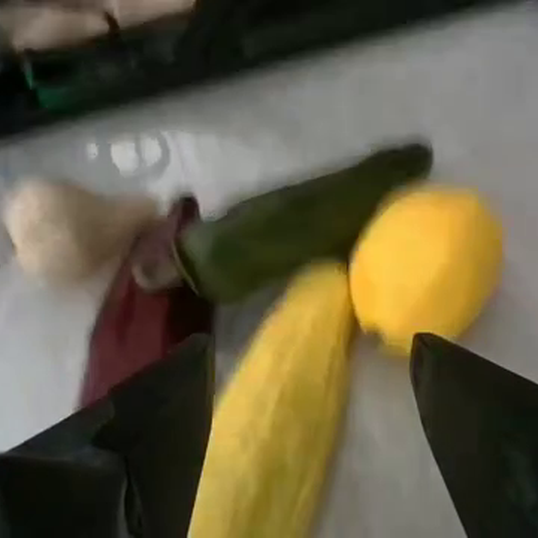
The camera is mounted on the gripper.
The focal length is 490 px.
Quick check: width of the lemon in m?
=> Approx. 0.047 m
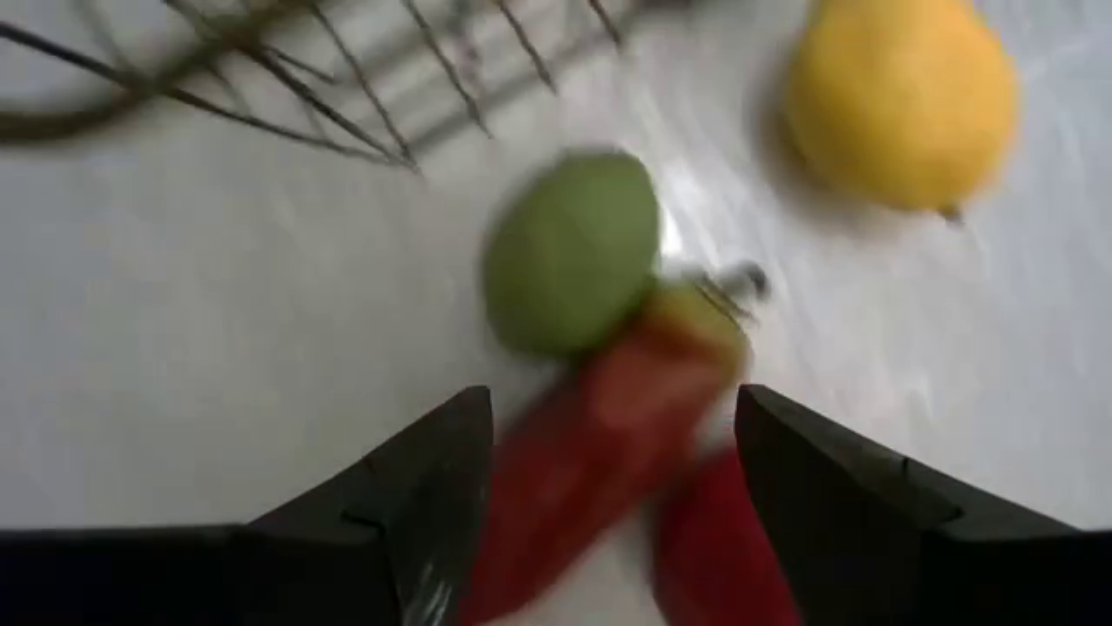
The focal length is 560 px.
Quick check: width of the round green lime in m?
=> Approx. 0.061 m
